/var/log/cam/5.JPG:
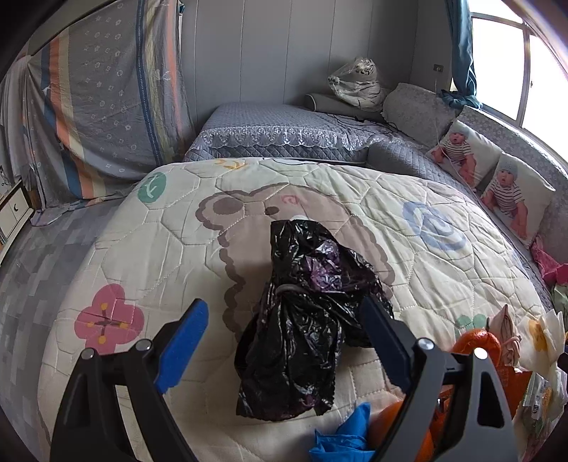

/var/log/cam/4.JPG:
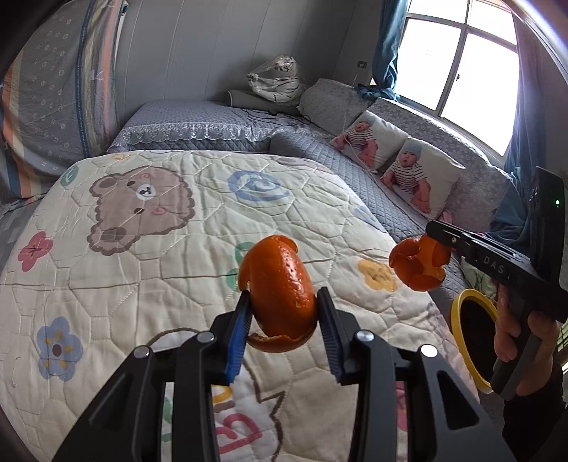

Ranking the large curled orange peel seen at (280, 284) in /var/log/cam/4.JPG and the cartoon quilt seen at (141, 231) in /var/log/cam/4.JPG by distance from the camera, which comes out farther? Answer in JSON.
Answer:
{"value": "cartoon quilt"}
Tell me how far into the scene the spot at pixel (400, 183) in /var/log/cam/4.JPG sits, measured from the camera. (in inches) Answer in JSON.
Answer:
{"value_in": 38.9}
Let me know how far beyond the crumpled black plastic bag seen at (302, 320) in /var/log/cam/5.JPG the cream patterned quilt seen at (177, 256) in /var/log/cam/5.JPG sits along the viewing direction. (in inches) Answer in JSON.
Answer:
{"value_in": 3.3}
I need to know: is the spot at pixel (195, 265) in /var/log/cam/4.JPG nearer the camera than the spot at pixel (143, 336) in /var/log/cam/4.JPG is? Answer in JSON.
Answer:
{"value": false}
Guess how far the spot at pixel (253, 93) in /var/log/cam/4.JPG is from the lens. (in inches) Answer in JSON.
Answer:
{"value_in": 64.1}
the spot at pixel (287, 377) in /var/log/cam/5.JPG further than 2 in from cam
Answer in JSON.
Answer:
{"value": true}
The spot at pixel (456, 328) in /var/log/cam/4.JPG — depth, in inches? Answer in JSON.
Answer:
{"value_in": 11.7}
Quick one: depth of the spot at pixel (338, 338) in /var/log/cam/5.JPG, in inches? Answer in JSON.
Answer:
{"value_in": 4.5}
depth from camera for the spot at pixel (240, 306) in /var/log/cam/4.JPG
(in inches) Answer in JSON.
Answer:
{"value_in": 3.9}
